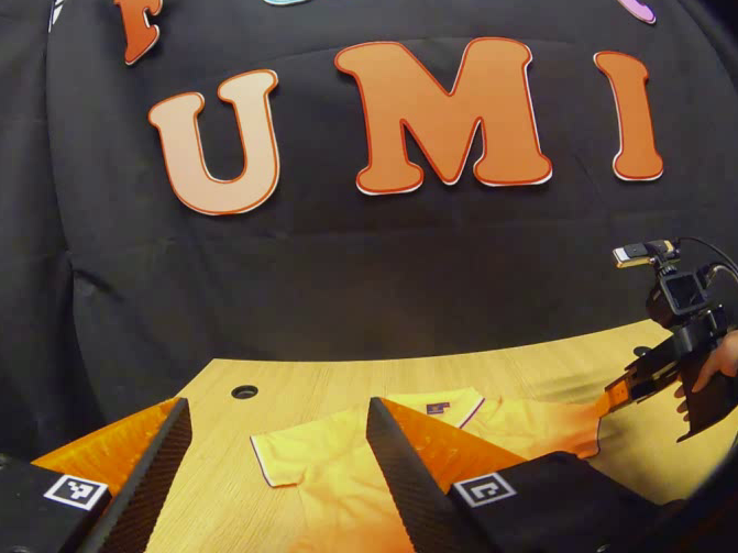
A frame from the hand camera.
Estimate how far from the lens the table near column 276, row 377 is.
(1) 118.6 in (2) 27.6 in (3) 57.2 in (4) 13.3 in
(2)
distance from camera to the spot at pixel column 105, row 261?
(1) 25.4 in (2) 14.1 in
(1)
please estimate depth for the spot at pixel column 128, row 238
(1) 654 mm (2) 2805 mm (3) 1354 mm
(1)
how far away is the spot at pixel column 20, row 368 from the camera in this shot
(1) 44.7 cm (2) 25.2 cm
(1)
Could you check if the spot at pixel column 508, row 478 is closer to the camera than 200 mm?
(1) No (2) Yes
(2)
